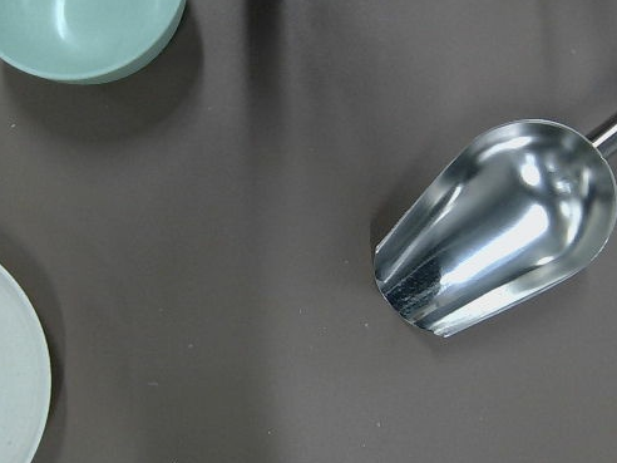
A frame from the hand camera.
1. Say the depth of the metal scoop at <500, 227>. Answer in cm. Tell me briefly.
Maybe 35.2 centimetres.
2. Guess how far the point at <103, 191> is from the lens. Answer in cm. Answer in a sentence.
It's roughly 38.2 centimetres from the lens.
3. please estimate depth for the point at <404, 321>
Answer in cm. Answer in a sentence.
I'd estimate 37.3 centimetres.
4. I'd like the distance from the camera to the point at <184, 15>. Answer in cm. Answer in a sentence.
Its depth is about 39.1 centimetres.
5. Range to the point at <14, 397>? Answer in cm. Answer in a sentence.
I'd estimate 36.9 centimetres.
